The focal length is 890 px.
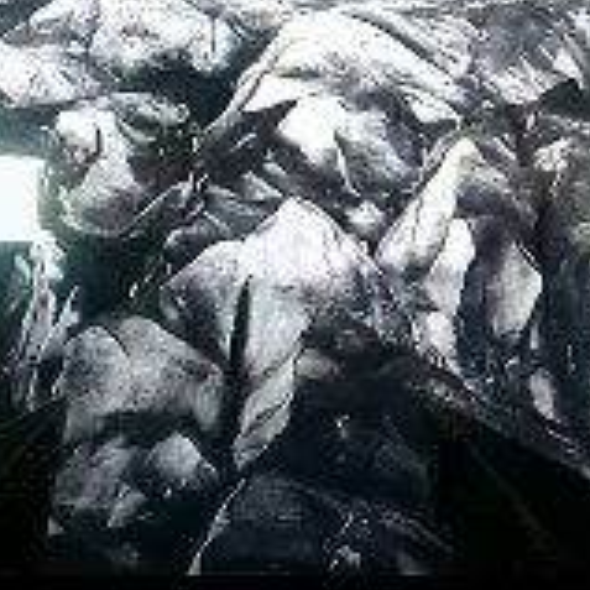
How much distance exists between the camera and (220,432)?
0.335m

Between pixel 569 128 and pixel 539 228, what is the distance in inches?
1.46

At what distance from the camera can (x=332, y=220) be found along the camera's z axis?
0.319m

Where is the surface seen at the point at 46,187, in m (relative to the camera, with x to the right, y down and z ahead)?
(-0.085, -0.037, 0.298)

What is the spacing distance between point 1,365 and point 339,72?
0.518ft

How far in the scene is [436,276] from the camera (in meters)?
0.331

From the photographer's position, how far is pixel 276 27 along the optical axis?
29.6cm

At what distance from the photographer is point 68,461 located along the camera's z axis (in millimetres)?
328

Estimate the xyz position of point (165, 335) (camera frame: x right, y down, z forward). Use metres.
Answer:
(-0.047, 0.015, 0.321)

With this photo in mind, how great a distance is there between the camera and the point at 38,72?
28.7cm

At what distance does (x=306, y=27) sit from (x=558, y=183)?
4.27 inches

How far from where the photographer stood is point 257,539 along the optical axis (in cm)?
34.9

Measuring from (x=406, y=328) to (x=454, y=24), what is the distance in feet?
0.360

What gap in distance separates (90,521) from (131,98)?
0.160m

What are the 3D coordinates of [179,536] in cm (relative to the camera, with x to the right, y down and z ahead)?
(-4.4, 9.4, 34.4)

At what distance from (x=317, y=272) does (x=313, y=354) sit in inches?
1.24

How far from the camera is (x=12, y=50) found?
283mm

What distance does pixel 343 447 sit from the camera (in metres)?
0.345
